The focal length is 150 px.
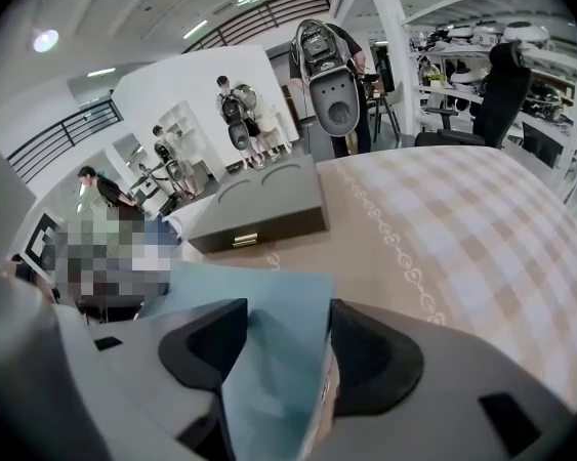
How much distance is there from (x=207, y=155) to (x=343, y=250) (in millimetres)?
3157

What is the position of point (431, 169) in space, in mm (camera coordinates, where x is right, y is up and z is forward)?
(259, 107, 207)

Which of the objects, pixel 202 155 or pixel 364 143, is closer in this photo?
pixel 364 143

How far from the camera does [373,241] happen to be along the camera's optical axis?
0.563 ft

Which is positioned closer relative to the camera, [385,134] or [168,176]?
[385,134]

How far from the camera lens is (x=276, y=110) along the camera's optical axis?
84.57 inches

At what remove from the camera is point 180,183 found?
251.3 centimetres

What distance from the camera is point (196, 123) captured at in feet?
7.248

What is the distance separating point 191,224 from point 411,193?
0.496 m

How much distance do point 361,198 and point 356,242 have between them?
0.085m

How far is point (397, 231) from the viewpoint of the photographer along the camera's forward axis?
6.58 inches

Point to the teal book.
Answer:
[269,392]

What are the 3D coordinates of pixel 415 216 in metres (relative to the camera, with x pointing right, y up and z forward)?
(0.165, 0.016, 0.168)

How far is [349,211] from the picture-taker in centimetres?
21.6

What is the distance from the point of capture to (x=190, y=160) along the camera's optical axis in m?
2.593

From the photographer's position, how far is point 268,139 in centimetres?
230.5

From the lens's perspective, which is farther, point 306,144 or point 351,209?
point 306,144

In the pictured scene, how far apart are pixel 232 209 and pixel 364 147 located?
1.309 metres
